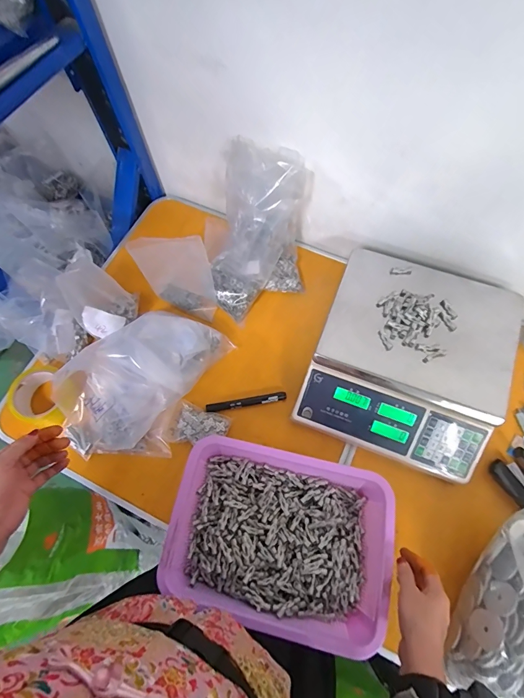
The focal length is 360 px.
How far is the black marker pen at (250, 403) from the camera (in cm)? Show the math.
Edges: (204, 410), (286, 395)
Physical span across the view ≈ 14.7 cm
Span in the image = √((286 - 204)² + (410 - 395)²) = 83 px
Distance from the camera = focal length · physical span / span in the image = 360 · 14.7 / 83 = 63.8 cm
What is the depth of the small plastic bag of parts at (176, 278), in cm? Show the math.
Edges: (125, 249), (205, 249)
Physical span across the view ≈ 14.5 cm
Span in the image = 205 - 125 = 80 px
Distance from the camera = focal length · physical span / span in the image = 360 · 14.5 / 80 = 65.2 cm
